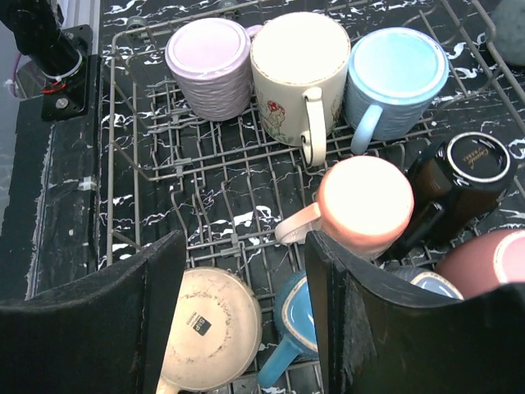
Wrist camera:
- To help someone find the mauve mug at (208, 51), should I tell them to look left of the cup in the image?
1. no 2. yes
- 2. yes
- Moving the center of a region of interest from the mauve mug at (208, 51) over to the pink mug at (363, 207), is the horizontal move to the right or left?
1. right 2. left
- 1. right
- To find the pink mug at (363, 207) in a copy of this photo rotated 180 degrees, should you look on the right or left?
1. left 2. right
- 1. left
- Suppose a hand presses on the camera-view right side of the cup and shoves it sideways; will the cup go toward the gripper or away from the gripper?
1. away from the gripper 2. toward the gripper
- 2. toward the gripper
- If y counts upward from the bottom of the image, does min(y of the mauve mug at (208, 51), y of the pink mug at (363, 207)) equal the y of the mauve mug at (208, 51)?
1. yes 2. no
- 2. no
